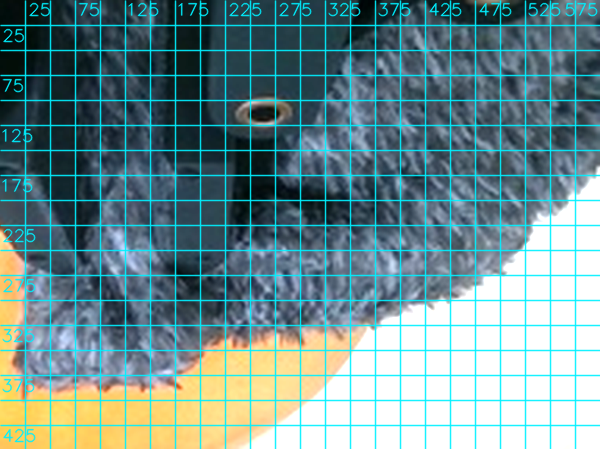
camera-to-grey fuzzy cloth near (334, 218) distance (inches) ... 4
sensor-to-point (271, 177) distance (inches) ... 4
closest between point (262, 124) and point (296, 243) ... point (262, 124)
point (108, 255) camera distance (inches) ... 4
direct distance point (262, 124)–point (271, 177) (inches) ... 1
